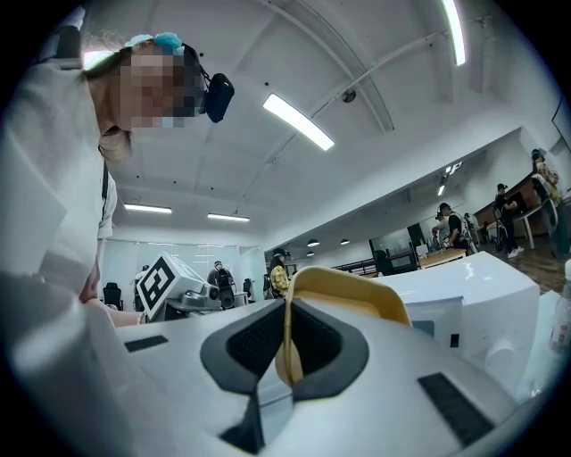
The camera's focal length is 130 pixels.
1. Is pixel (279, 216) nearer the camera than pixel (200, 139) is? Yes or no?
No.
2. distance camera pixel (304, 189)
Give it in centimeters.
I'd estimate 398 centimeters.
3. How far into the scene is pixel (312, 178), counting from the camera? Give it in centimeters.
That's 373 centimeters.
